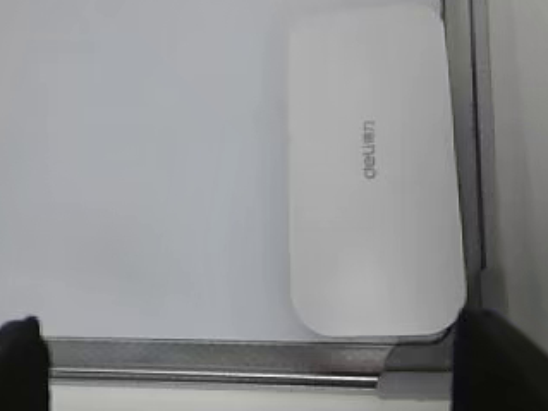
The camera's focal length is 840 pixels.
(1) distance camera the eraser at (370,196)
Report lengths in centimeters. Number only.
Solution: 31.7
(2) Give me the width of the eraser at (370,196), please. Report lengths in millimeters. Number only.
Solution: 63
